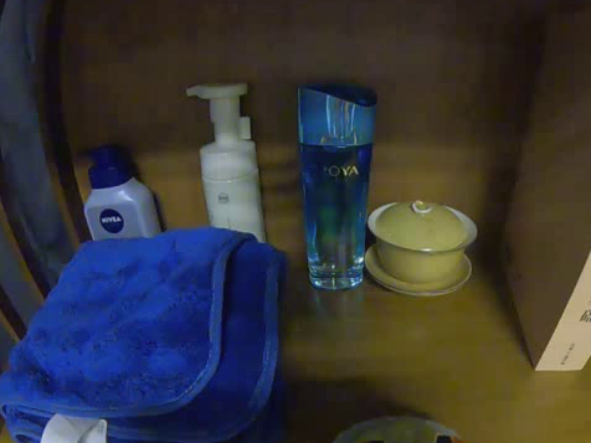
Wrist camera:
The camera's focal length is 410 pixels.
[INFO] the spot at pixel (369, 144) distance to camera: 26.0 centimeters
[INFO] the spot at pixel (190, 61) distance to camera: 29.3 centimeters
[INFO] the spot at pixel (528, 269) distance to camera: 25.5 centimeters
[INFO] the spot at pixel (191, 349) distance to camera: 18.2 centimeters
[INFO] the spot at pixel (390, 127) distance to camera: 30.9 centimeters
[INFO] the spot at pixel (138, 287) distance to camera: 21.3 centimeters
